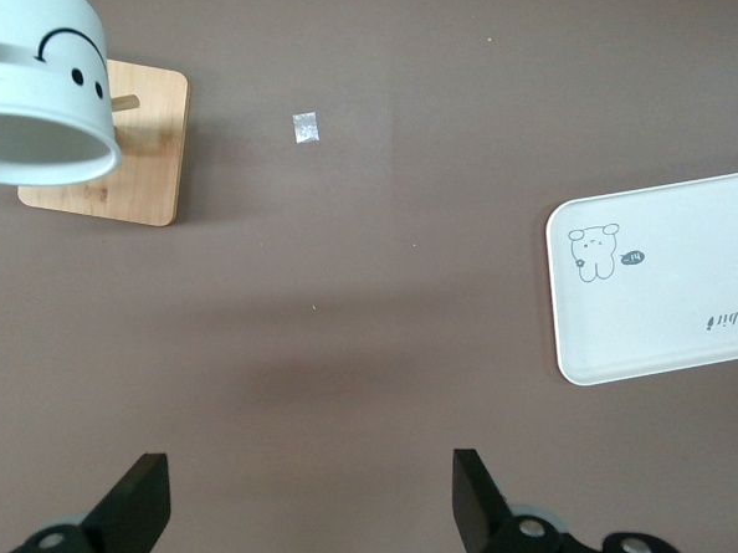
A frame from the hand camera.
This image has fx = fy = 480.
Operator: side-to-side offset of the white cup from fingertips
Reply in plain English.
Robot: The left/right gap between the gripper fingers and the white cup measures 13.8 centimeters left.
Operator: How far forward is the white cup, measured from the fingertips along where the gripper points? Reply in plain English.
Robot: Along where the gripper points, the separation between its tips and the white cup is 7.0 centimeters.
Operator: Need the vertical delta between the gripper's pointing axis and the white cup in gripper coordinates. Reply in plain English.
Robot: For the arm to point straight at the white cup, its up/down shift in the gripper's own frame is 14.0 centimeters up.
